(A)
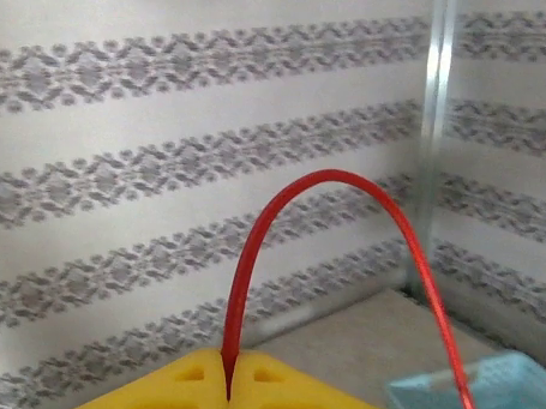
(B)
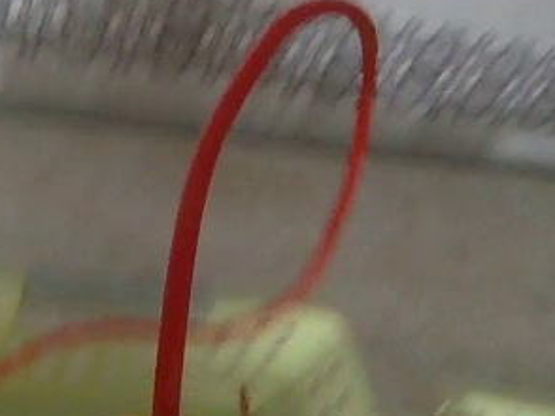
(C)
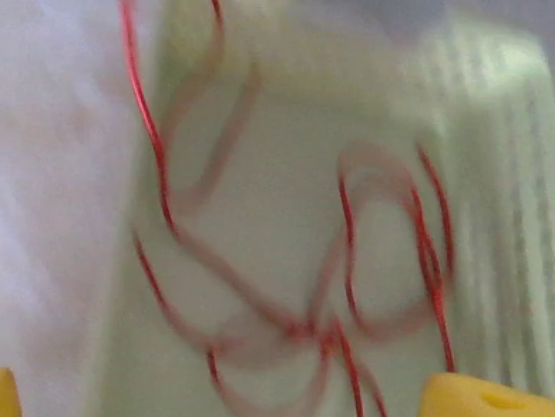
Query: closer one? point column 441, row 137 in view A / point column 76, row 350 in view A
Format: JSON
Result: {"answer": "point column 76, row 350 in view A"}
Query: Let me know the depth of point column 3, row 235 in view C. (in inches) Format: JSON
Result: {"answer_in": 10.1}
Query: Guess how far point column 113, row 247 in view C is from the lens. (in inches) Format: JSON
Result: {"answer_in": 10.8}
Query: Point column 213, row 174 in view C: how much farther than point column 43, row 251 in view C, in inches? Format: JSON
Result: {"answer_in": 1.7}
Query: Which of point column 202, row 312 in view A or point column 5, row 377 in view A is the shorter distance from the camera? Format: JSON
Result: {"answer": "point column 5, row 377 in view A"}
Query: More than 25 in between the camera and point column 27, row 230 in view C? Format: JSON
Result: {"answer": false}
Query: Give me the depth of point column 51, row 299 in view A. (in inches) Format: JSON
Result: {"answer_in": 23.3}
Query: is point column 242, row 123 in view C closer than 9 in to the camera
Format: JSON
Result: {"answer": false}
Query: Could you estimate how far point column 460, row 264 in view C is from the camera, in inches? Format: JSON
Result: {"answer_in": 13.2}
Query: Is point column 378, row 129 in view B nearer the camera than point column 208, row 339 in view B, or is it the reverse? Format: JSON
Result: {"answer": "point column 208, row 339 in view B"}
